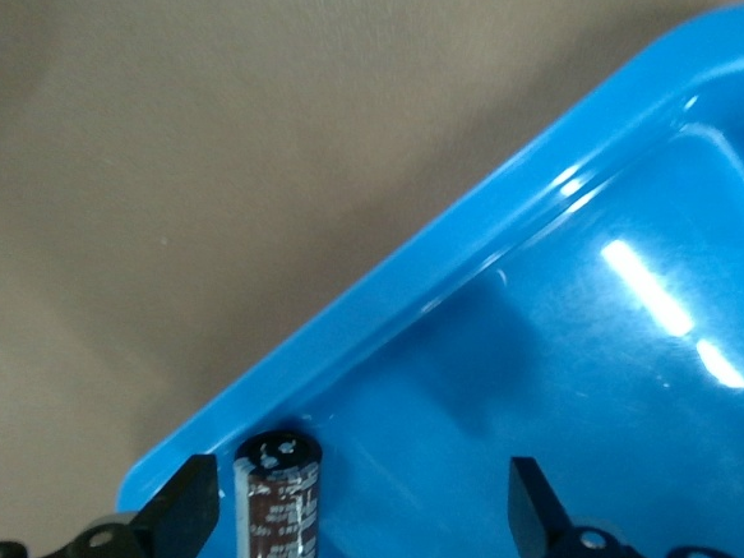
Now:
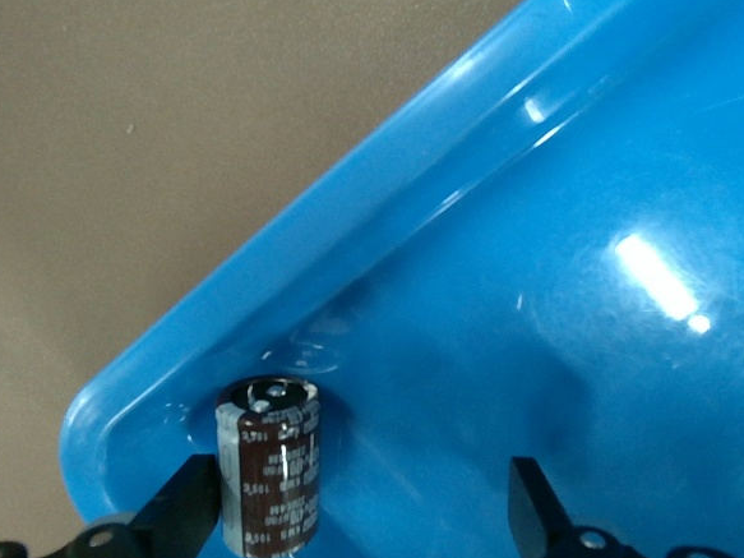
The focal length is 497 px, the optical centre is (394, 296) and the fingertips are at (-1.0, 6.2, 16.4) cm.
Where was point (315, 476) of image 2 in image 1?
[313, 522]
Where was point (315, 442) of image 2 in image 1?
[313, 495]
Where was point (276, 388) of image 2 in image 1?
[286, 445]
